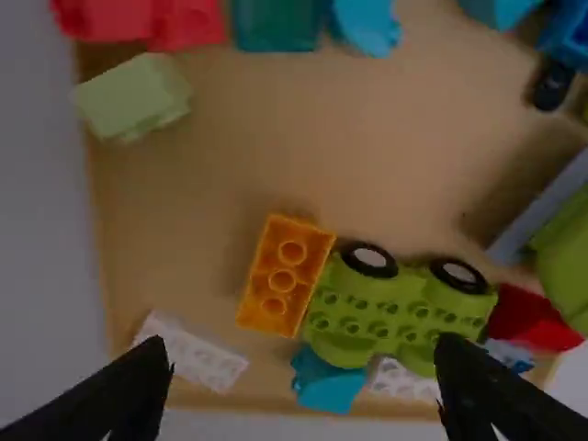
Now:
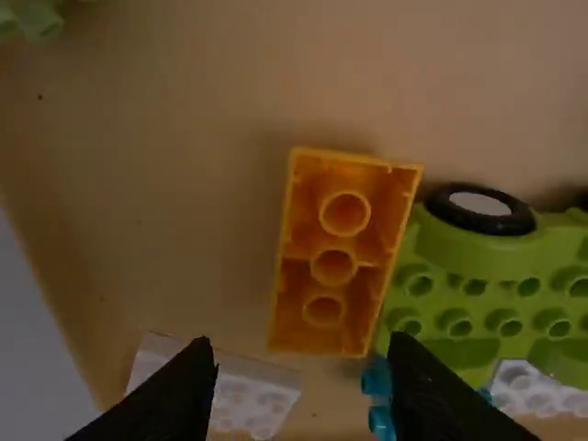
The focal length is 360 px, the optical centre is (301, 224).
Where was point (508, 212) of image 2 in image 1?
[384, 265]
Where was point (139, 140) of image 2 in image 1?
[180, 188]
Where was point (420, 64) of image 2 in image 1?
[349, 176]
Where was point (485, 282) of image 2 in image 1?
[367, 303]
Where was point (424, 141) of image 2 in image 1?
[347, 216]
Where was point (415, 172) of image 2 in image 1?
[331, 236]
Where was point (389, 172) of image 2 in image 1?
[318, 233]
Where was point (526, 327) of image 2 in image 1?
[391, 334]
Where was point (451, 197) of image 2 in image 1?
[357, 251]
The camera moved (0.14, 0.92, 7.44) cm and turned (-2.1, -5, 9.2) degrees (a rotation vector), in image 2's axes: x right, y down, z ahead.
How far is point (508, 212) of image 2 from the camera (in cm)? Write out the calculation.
In image 1: (384, 265)
Lens distortion: small
With the camera's turn undone = (384, 265) rotated by (2.1, 5, -9.2) degrees = (422, 236)
Shift in x = 422 - 508 = -86 px
Pixels from centre = 422 - 301 = 121 px
Depth = (focal length * move right - pixels from centre * move ahead) / shift = (360 * 0.14 - 121 * 7.44) / (-86) = (50.4 - 900.24) / (-86) = -849.84 / (-86) = 9.9 cm
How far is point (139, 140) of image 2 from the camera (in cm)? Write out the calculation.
In image 1: (180, 188)
Lens distortion: small
With the camera's turn undone = (180, 188) rotated by (2.1, 5, -9.2) degrees = (208, 193)
Shift in x = 208 - 139 = 69 px
Pixels from centre = 208 - 301 = -93 px
Depth = (focal length * move right - pixels from centre * move ahead) / shift = (360 * 0.14 - (-93) * 7.44) / 69 = (50.4 - (-691.92)) / 69 = 742.32 / 69 = 10.8 cm
